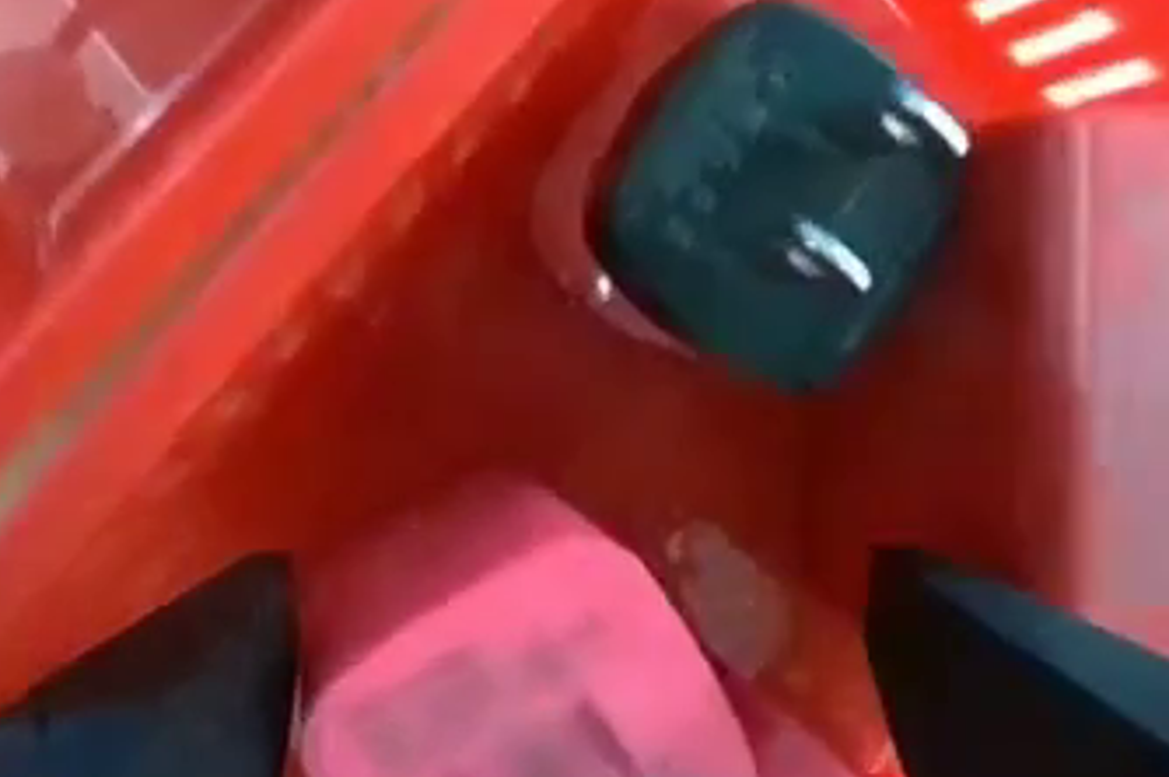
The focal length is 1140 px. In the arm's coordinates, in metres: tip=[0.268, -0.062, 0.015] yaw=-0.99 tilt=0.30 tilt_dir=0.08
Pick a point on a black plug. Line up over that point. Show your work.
Black plug: pixel (778, 183)
Going straight down, the gripper lands at: (607, 589)
Gap right in the picture ≈ 0.013 m
Gap up in the picture ≈ 0.038 m
Picture right, in the arm's axes = (cos(yaw), sin(yaw)) = (cos(-0.99), sin(-0.99)) = (0.549, -0.836)
Picture up, in the arm's axes = (-sin(yaw), cos(yaw)) = (0.836, 0.549)
Move = gap right × picture right + gap up × picture up = 0.013 × (0.549, -0.836) + 0.038 × (0.836, 0.549) = (0.039, 0.010) m
Target = tip + move = (0.268, -0.062) + (0.039, 0.010) = (0.307, -0.052) m
Length of the move = √(0.039² + 0.010²) = 0.040 m
Already lined up (within 0.02 m)? 0.040 ≥ 0.02, so no
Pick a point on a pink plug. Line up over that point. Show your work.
Pink plug: pixel (530, 729)
Going straight down, the gripper lands at: (607, 589)
Gap right in the picture ≈ -0.010 m
Gap up in the picture ≈ -0.006 m
Picture right, in the arm's axes = (cos(yaw), sin(yaw)) = (cos(-0.99), sin(-0.99)) = (0.549, -0.836)
Picture up, in the arm's axes = (-sin(yaw), cos(yaw)) = (0.836, 0.549)
Move = gap right × picture right + gap up × picture up = -0.010 × (0.549, -0.836) + (-0.006) × (0.836, 0.549) = (-0.011, 0.005) m
Target = tip + move = (0.268, -0.062) + (-0.011, 0.005) = (0.257, -0.057) m
Length of the move = √((-0.011)² + 0.005²) = 0.012 m
Already lined up (within 0.02 m)? 0.012 < 0.02, so yes
